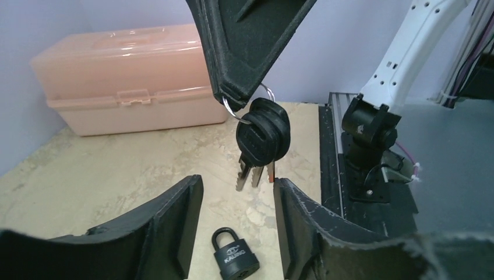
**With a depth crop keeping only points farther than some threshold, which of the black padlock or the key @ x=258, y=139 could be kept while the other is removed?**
The black padlock.

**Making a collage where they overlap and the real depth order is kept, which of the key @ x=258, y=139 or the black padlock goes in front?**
The key.

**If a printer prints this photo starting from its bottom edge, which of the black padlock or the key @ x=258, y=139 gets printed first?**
The black padlock.

